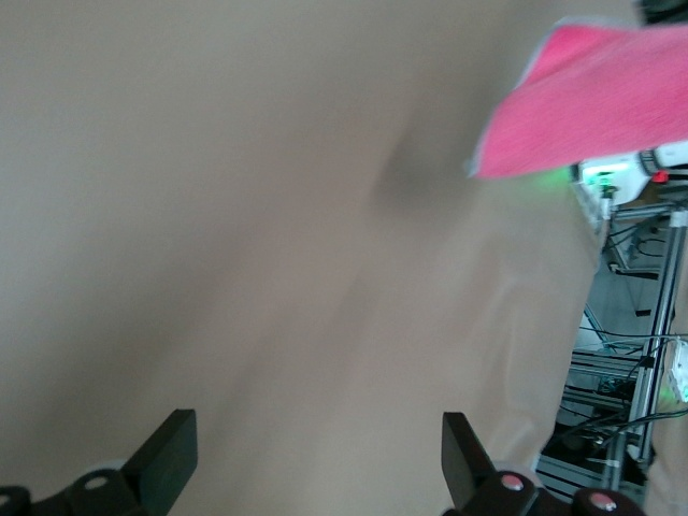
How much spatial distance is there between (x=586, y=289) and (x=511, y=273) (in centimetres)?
31.3

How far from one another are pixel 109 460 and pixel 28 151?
0.821 ft

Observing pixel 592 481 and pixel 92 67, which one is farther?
pixel 592 481

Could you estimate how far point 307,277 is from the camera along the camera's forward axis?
463 millimetres

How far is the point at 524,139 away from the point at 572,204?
61.9cm

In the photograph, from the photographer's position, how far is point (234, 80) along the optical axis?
420 mm

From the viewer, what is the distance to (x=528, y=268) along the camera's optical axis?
758 mm

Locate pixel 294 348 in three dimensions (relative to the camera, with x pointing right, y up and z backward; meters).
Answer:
(-0.057, -0.092, -0.447)

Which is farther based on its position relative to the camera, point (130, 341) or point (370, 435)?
point (370, 435)

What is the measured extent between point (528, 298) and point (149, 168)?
0.650 metres

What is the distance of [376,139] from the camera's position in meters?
0.535

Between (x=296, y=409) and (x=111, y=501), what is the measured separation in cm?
36.1

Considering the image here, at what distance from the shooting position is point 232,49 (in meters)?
0.420

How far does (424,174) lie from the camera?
1.930 ft

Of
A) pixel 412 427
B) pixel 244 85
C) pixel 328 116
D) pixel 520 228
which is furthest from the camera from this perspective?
pixel 520 228

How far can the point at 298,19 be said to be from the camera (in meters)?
0.472

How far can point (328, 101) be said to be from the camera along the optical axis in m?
0.491

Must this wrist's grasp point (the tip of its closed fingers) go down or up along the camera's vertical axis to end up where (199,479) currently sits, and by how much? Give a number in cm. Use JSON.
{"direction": "down", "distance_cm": 13.6}

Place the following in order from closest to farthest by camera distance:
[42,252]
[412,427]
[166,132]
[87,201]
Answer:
[42,252] < [87,201] < [166,132] < [412,427]

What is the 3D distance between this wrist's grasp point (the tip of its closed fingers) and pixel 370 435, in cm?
37.4

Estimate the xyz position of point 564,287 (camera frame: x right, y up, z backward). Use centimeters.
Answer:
(44.5, -5.1, -84.8)

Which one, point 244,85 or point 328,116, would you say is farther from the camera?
point 328,116

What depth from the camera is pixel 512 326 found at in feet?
2.338

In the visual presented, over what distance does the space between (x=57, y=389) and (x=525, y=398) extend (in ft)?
2.257

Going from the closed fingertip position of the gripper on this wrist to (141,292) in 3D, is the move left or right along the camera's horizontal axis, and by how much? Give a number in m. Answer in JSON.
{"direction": "left", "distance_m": 0.167}

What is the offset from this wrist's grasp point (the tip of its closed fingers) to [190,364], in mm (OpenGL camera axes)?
(-133, -31, -215)

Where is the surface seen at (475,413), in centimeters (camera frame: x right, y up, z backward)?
(19.7, -23.1, -63.6)
